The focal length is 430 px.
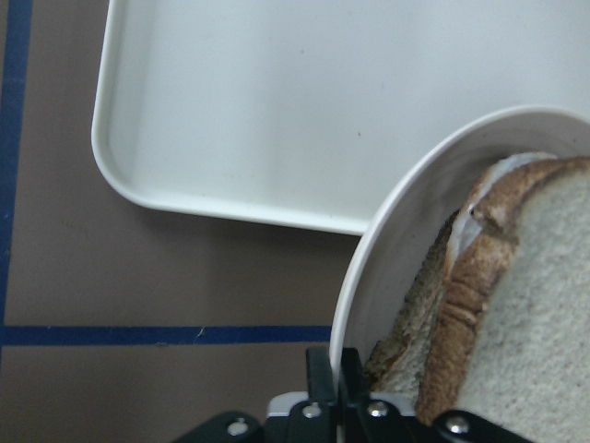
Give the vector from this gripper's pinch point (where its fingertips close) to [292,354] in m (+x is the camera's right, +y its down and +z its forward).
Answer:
(-0.015, 0.022, 0.099)

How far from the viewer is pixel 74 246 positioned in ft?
0.713

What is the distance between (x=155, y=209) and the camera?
0.751 feet

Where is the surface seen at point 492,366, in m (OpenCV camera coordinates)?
(0.070, 0.051, 0.153)

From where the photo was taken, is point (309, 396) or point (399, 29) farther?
point (399, 29)

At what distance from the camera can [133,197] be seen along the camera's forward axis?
214mm

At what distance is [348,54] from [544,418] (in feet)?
0.694

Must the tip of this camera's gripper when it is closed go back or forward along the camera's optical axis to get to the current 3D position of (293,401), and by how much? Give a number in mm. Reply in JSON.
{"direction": "back", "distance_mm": 38}

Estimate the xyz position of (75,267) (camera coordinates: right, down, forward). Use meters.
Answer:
(-0.113, 0.022, 0.218)

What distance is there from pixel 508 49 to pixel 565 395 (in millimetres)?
238

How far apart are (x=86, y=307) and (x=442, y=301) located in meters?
0.175

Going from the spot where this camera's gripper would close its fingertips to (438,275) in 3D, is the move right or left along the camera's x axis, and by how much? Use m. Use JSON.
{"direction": "right", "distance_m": 0.046}

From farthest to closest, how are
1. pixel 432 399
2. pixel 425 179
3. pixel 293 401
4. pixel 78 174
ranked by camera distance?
pixel 78 174
pixel 425 179
pixel 432 399
pixel 293 401

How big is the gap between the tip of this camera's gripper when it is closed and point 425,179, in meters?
0.090

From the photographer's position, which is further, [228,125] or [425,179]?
[228,125]

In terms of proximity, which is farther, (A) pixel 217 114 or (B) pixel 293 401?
(A) pixel 217 114

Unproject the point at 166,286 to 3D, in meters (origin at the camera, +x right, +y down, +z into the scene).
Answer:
(-0.071, 0.034, 0.233)

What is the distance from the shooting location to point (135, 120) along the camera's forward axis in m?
0.222

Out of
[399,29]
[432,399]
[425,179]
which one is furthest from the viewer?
[399,29]

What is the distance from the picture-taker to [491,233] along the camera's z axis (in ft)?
0.506

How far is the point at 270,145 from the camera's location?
246 mm

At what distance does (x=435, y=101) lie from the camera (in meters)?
0.282

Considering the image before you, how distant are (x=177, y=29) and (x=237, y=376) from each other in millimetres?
195

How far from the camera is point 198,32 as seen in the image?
9.06 inches

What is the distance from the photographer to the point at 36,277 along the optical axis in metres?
0.212

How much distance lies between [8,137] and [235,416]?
7.14 inches

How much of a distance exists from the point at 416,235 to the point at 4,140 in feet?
0.656
